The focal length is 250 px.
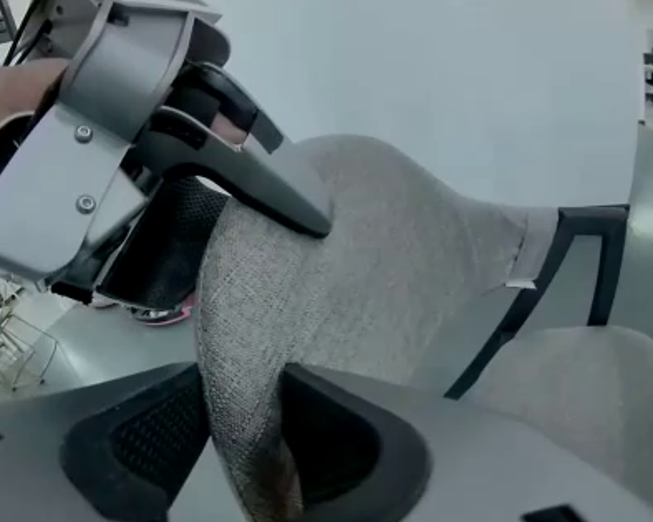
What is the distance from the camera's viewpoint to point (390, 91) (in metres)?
1.004

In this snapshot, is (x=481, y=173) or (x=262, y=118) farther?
(x=481, y=173)

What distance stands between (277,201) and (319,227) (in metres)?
0.028

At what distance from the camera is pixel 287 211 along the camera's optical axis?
0.391 ft

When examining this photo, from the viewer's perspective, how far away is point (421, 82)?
95.6cm

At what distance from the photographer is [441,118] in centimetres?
104.7

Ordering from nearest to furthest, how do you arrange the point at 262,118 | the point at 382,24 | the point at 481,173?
the point at 262,118
the point at 382,24
the point at 481,173

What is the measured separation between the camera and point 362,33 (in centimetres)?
84.7

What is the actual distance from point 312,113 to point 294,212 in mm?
1202

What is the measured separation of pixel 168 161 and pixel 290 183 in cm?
5.7

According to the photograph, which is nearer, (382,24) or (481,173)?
(382,24)

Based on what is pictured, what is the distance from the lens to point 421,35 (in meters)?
0.823

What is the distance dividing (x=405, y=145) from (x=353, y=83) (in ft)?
1.223

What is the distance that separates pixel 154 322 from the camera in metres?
1.216

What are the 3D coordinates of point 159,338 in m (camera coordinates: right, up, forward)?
(-0.924, -0.475, 1.199)

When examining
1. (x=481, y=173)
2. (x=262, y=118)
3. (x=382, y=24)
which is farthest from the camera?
(x=481, y=173)

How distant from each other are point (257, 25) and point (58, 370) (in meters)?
2.478

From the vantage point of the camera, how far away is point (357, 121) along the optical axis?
111.4 centimetres

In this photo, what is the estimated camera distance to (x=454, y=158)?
1.158 m

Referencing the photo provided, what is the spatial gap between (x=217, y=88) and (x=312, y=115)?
3.930ft

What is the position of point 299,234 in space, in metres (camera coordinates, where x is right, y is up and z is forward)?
(-0.014, 0.014, 0.130)

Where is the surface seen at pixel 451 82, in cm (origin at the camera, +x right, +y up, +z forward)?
(58.2, 73.5, 93.1)
